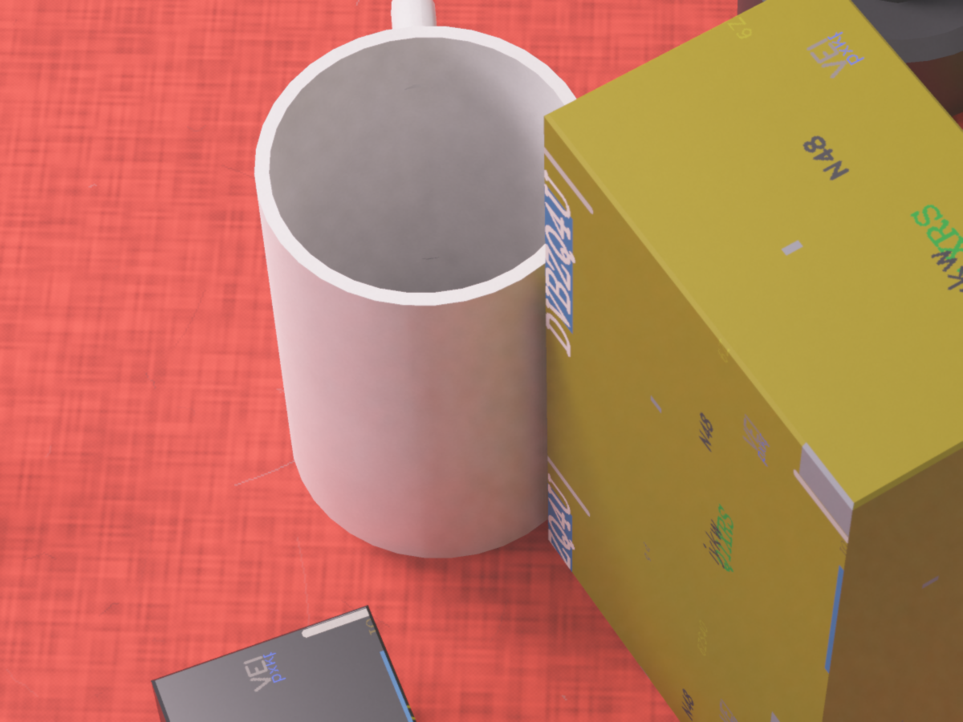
1. How far apart are the point at [479, 148] and the mug at [414, 211] in real space, point to point? A rough figure will do.
3 cm
2. Work out how far the mug at [414, 211] is from the camera's viewpoint.
A) 79 cm B) 121 cm C) 51 cm D) 33 cm
A
3. How far does the point at [329, 75] sit from the point at [779, 456]?
A) 16 cm B) 11 cm
A
4. Determine whether the point at [479, 148] is positioned at a distance of less than 200 cm from the camera.
A) Yes B) No
A
5. depth of the point at [135, 207]
A) 84 cm B) 53 cm C) 34 cm D) 21 cm
A
